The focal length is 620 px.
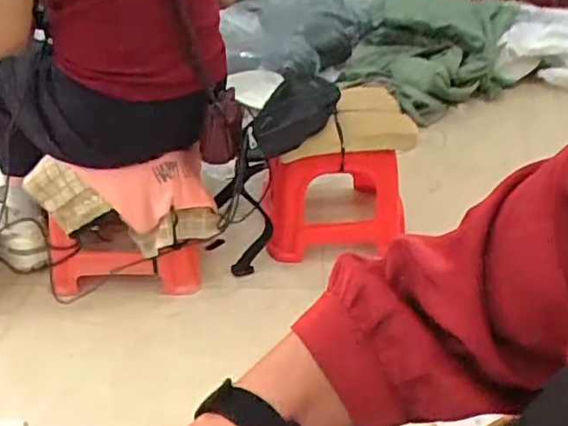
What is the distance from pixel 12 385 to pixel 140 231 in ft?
1.157

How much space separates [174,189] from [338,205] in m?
0.470

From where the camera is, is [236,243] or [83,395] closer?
[83,395]

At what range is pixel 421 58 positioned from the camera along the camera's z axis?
81.27 inches

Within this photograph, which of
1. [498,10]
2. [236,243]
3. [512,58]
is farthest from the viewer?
[498,10]

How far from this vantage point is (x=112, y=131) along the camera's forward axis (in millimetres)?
1254

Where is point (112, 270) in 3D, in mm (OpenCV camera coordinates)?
(-339, 113, 1229)

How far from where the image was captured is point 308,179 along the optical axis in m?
1.358

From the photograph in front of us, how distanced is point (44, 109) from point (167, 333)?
481 mm

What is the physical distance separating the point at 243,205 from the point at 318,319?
3.252 ft

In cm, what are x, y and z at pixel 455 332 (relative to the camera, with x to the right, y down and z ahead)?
(9.9, 6.9, 36.0)

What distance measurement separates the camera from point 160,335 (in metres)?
1.215

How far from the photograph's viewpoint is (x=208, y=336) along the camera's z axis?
1.245m

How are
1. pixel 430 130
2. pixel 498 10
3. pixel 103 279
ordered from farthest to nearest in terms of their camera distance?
pixel 498 10
pixel 430 130
pixel 103 279

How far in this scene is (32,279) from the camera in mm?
1292

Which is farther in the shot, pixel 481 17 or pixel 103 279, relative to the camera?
pixel 481 17

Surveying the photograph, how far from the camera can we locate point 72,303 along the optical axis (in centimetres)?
122.2

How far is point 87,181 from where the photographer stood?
1.150 m

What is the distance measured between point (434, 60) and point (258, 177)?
0.881 metres

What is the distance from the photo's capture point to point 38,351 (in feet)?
3.720

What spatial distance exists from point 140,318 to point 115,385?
0.445 ft

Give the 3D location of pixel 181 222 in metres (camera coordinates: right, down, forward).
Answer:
(-0.192, 0.017, 1.172)

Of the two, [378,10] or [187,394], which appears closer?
[187,394]
